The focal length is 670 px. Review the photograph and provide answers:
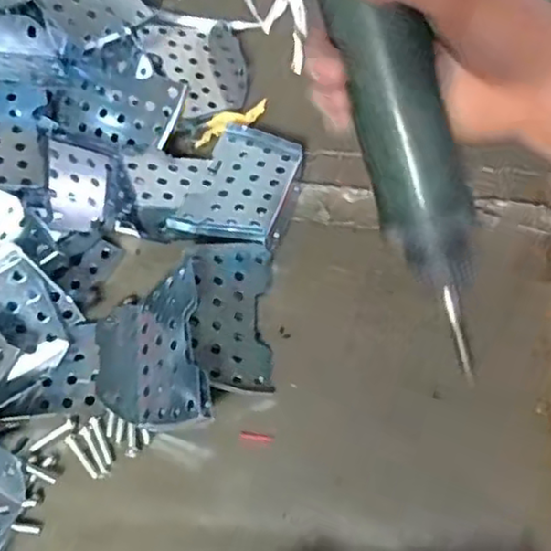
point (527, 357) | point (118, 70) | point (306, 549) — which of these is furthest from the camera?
point (118, 70)

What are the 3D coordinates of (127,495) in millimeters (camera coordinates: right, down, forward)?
(-64, 95, 295)

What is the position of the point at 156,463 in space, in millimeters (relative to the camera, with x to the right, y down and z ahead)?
(-52, 83, 299)

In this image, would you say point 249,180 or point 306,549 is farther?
point 249,180

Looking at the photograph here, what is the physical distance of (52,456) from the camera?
0.301 metres

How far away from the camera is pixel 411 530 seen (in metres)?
0.290

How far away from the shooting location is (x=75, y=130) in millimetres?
356

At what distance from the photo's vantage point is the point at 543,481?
297 millimetres

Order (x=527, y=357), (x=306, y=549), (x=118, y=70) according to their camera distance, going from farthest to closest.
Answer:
(x=118, y=70), (x=527, y=357), (x=306, y=549)

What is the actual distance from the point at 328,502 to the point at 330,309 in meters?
0.090

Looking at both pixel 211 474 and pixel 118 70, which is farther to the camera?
pixel 118 70

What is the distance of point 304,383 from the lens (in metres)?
0.314

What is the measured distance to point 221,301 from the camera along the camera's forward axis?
0.316 metres

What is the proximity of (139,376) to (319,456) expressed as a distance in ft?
0.291

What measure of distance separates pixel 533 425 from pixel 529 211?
4.34 inches

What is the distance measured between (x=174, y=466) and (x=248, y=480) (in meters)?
0.033

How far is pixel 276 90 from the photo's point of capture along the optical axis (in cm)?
38.5

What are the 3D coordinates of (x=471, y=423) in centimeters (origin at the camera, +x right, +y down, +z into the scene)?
(9.1, 6.9, 30.8)

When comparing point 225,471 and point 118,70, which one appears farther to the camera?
point 118,70

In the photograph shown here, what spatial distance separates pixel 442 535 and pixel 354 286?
12.1 centimetres

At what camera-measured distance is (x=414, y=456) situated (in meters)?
0.303

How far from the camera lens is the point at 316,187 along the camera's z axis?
353mm

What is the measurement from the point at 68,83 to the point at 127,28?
42 millimetres
